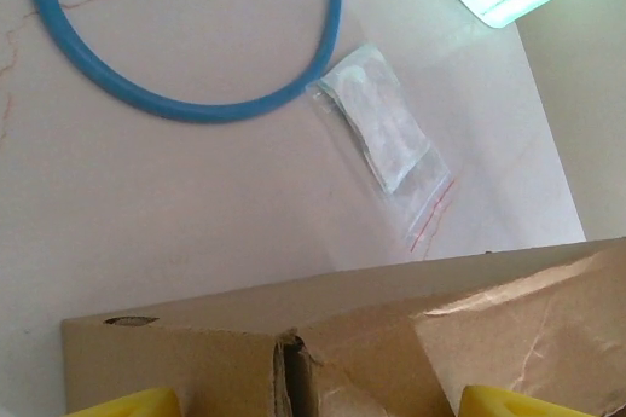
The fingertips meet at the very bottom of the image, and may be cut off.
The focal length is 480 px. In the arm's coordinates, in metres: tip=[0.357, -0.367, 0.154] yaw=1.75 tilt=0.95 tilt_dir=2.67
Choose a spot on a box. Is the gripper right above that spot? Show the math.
Box: pixel (469, 320)
Spot straight below the gripper: (319, 411)
Gap right in the image ≈ 0.025 m
Gap up in the image ≈ 0.017 m
Image right, in the arm's axes = (cos(yaw), sin(yaw)) = (cos(1.75), sin(1.75)) = (-0.178, 0.984)
Image up, in the arm's axes = (-sin(yaw), cos(yaw)) = (-0.984, -0.178)
Move = gap right * image right + gap up * image up = 0.025 * (-0.178, 0.984) + 0.017 * (-0.984, -0.178) = (-0.021, 0.022) m
Goal = tip + move = (0.357, -0.367) + (-0.021, 0.022) = (0.336, -0.345) m
Distance to move = sqrt((-0.021)^2 + 0.022^2) = 0.030 m
Lined up (within 0.02 m)? 0.030 >= 0.02, so no
